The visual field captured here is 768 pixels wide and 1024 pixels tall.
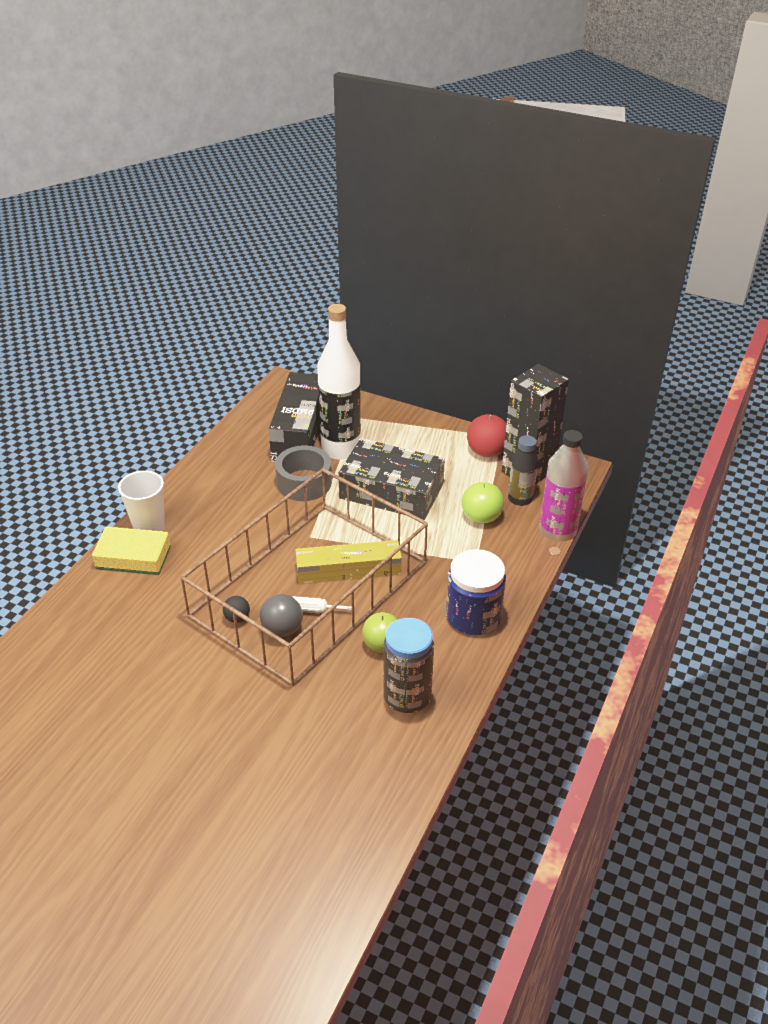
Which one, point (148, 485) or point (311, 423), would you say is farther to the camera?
point (311, 423)

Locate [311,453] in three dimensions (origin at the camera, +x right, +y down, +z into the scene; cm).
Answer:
(-13.3, -10.7, 186.6)

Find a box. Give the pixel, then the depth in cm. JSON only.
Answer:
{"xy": [535, 415], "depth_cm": 175.4}

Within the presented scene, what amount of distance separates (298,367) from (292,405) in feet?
4.507

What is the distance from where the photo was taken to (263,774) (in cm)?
140.5

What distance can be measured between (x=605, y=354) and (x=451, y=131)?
55.2 cm

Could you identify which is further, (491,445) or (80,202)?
(80,202)

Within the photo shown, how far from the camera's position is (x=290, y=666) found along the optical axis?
148.7cm

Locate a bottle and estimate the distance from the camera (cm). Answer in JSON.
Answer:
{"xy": [523, 472], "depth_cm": 177.2}

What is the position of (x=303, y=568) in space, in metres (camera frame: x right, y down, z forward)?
(-0.130, 0.091, 1.653)

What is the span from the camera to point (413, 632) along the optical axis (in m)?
1.418

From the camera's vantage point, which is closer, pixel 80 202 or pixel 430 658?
pixel 430 658

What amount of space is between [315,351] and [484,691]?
2.016m

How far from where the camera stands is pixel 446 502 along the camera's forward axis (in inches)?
72.00

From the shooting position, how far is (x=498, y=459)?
192.1 cm

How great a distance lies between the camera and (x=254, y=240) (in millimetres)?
3905

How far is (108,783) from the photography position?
1.393 metres

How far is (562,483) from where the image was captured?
1670mm

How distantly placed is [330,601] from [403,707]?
25.3 cm
